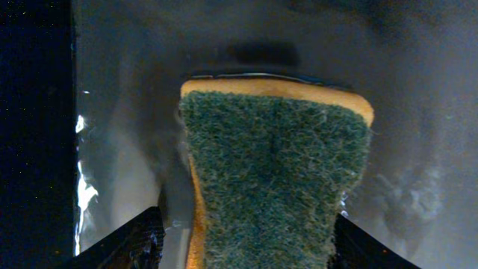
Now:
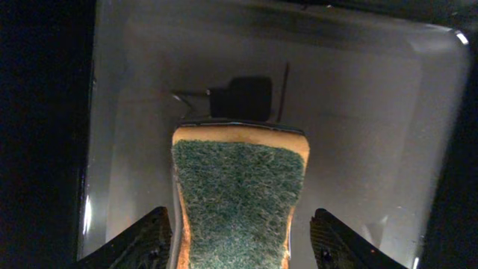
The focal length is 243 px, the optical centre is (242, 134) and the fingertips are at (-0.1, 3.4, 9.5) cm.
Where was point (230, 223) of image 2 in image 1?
[258, 208]
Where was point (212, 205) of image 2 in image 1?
[236, 184]
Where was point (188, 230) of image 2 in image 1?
[204, 216]
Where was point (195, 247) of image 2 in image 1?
[212, 240]
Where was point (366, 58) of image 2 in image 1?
out of view
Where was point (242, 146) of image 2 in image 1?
[279, 101]
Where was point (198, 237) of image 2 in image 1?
[217, 226]
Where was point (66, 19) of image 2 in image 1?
out of view
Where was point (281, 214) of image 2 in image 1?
[331, 199]
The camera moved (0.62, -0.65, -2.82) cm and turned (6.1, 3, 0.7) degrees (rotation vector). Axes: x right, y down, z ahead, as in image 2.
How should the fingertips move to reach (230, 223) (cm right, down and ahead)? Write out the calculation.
Match in image 1: (258, 208)
Lens distortion: small
Corrected for the turn = (258, 208) rotated by (-6.1, -3, -0.7) degrees = (247, 237)
Parallax in x = 247 - 230 = 17 px
Pixels from centre = 247 - 242 = 5 px
Depth = (focal length * move right - pixels from centre * move ahead) / parallax = (243 * 0.62 - 5 * (-2.82)) / 17 = (150.66 - (-14.1)) / 17 = 164.76 / 17 = 9.7 cm
Right of the camera = (x - centre x) * depth / focal length = (230 - 242) * 9.7 / 243 = -0.5 cm
Down from the camera = (y - centre y) * depth / focal length = (223 - 134) * 9.7 / 243 = 3.6 cm
From the fingertips = (right, down, depth) - fingertips = (-0.5, 3.6, 9.7) - (-0.1, 3.4, 9.5) = (-0.4, 0.2, 0.2) cm
Between the fingers? yes
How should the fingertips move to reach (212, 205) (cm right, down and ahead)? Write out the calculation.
Match in image 1: (236, 184)
Lens distortion: small
Corrected for the turn = (236, 184) rotated by (-6.1, -3, -0.7) degrees = (224, 212)
Parallax in x = 224 - 212 = 12 px
Pixels from centre = 224 - 242 = -18 px
Depth = (focal length * move right - pixels from centre * move ahead) / parallax = (243 * 0.62 - (-18) * (-2.82)) / 12 = (150.66 - 50.76) / 12 = 99.9 / 12 = 8.3 cm
Right of the camera = (x - centre x) * depth / focal length = (212 - 242) * 8.3 / 243 = -1.0 cm
Down from the camera = (y - centre y) * depth / focal length = (205 - 134) * 8.3 / 243 = 2.4 cm
From the fingertips = (right, down, depth) - fingertips = (-1.0, 2.4, 8.3) - (-0.1, 3.4, 9.5) = (-0.9, -1.0, -1.2) cm
Between the fingers? maybe
